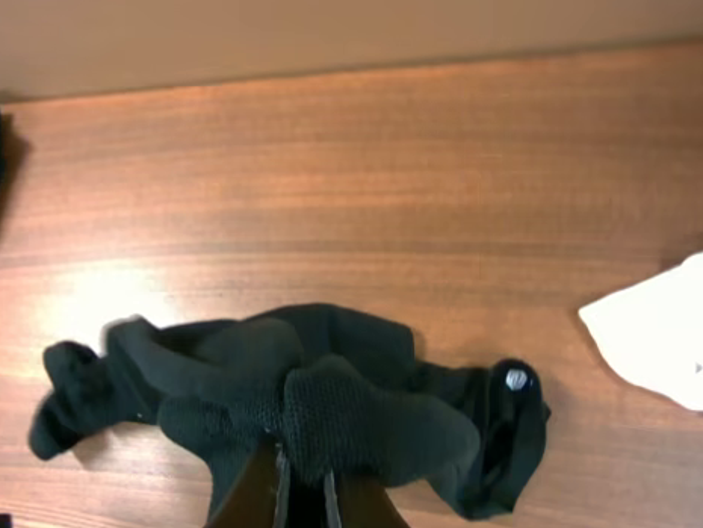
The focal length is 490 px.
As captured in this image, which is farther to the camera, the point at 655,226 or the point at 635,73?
the point at 635,73

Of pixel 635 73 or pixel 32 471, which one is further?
pixel 635 73

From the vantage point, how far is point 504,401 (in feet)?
1.38

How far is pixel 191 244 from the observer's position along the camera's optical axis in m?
0.54

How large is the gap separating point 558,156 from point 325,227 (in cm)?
24.8

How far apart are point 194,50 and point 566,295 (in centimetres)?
47.8

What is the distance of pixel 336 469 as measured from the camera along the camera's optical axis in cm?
7.0

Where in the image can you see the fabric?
[334,398]

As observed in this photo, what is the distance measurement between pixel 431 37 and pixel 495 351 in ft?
1.10

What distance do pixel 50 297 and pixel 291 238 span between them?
0.29 meters

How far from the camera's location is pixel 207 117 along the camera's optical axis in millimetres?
595

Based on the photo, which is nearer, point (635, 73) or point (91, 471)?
point (91, 471)

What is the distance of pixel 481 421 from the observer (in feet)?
1.37

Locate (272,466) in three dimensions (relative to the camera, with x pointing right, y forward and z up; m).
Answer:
(-0.011, 0.070, -0.029)

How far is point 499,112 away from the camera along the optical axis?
53.9 centimetres

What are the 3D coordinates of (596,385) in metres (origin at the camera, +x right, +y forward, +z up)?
(0.210, 0.438, -0.104)

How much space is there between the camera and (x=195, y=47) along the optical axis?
0.55 metres

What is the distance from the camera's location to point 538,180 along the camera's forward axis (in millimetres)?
507
